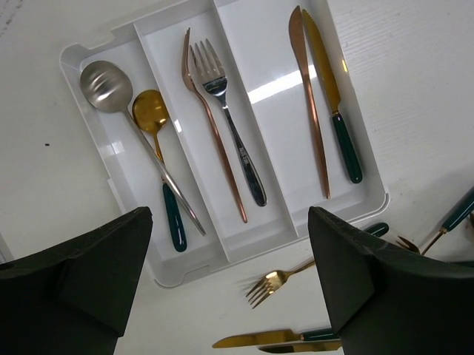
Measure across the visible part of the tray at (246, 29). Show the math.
Real size: about 26.4 cm
Edge pixels: (107, 168), (349, 82)
Size in pixels = sqrt((349 - 107)^2 + (168 - 82)^2) = 257 px
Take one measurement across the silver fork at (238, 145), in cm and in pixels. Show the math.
Real size: about 18.9 cm
Edge pixels: (200, 42), (261, 205)
Size in pixels = sqrt((261 - 200)^2 + (205 - 42)^2) = 174 px
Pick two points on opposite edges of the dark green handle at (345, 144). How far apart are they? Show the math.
Real size: about 8.3 cm
Edge pixels: (335, 113), (358, 183)
Size in pixels = sqrt((358 - 335)^2 + (183 - 113)^2) = 74 px
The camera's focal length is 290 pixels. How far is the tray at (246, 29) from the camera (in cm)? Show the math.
Distance from the camera = focal length * real size / size in pixels = 290 * 26.4 / 257 = 29.8 cm
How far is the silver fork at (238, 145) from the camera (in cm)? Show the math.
Distance from the camera = focal length * real size / size in pixels = 290 * 18.9 / 174 = 31.5 cm
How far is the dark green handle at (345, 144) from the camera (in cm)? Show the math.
Distance from the camera = focal length * real size / size in pixels = 290 * 8.3 / 74 = 32.5 cm
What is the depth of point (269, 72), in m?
0.316
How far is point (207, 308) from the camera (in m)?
0.361
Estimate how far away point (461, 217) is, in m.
0.346
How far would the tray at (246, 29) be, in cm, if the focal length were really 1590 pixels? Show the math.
Distance from the camera = focal length * real size / size in pixels = 1590 * 26.4 / 257 = 163.3 cm
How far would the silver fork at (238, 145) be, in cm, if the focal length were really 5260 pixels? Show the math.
Distance from the camera = focal length * real size / size in pixels = 5260 * 18.9 / 174 = 571.3 cm
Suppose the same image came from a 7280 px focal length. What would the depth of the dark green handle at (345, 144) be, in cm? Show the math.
Distance from the camera = focal length * real size / size in pixels = 7280 * 8.3 / 74 = 816.5 cm
